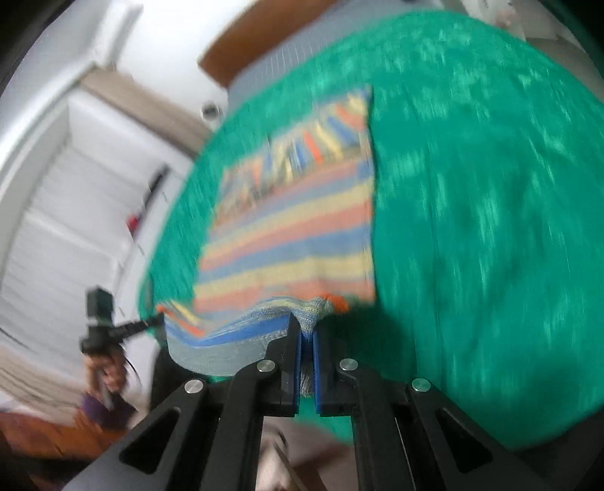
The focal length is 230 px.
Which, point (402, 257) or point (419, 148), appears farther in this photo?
point (419, 148)

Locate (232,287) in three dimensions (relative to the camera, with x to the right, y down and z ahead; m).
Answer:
(-0.106, 0.041, 0.320)

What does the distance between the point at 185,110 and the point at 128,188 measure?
3.742 ft

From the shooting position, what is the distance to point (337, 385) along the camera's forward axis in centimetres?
7.6

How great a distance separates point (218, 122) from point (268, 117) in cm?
176.6

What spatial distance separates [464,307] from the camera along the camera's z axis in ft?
0.43

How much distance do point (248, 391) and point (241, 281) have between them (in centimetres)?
25.4

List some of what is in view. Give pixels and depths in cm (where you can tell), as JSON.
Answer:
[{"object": "green cloth", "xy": [471, 226], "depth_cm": 14.7}, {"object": "brown panel", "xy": [264, 34]}]

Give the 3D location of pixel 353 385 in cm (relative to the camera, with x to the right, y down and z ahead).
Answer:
(1.7, 4.5, 7.3)

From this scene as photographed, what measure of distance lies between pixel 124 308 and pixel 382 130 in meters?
2.23

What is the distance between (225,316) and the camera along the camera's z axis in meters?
0.30

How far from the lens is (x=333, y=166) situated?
28.3cm

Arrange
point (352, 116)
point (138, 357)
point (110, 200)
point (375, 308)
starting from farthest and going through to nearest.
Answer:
point (110, 200) → point (138, 357) → point (352, 116) → point (375, 308)

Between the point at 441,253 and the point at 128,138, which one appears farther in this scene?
the point at 128,138

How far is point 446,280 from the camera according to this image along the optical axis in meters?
0.15

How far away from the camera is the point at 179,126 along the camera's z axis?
74.82 inches

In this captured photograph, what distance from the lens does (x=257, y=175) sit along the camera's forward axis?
433 millimetres

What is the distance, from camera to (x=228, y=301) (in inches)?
12.36
